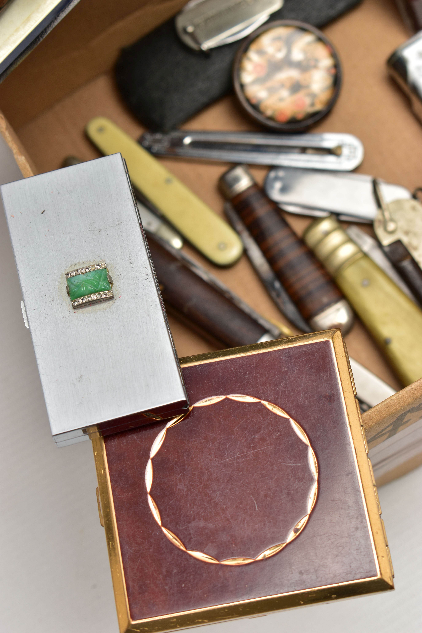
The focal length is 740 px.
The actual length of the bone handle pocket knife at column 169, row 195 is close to 8.3 centimetres.
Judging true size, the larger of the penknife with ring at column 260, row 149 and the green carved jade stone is the penknife with ring.
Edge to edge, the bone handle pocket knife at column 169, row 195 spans 1.4 centimetres.
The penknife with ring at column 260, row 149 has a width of 1.3 centimetres.
